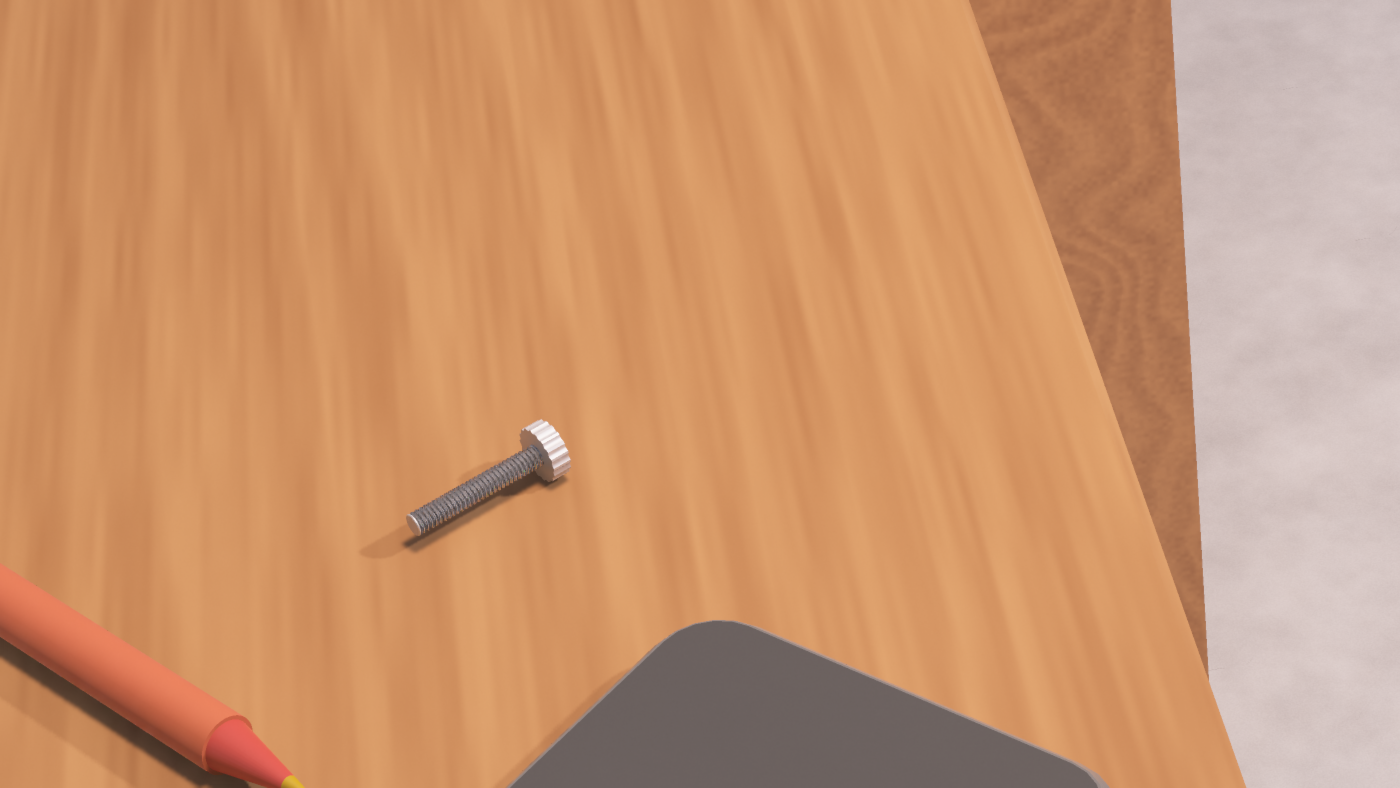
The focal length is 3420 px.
viewer distance to the spot at pixel [1274, 177] (centimeters) = 185
viewer distance to the bolt near [532, 457] (centimeters) = 54
viewer distance to the spot at pixel [750, 764] (centimeters) = 48
